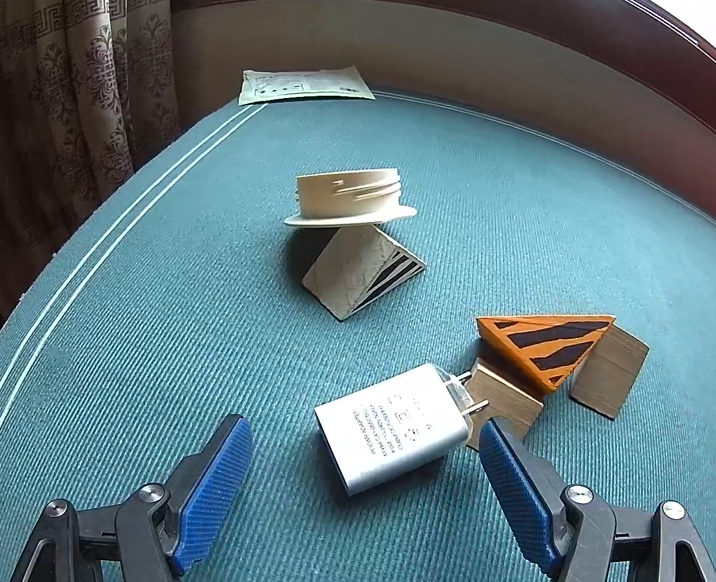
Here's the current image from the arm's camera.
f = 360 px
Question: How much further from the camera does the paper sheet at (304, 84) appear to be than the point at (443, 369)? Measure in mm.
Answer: 217 millimetres

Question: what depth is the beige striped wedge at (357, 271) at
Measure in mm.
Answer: 156 millimetres

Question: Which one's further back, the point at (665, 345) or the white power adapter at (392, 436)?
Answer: The point at (665, 345)

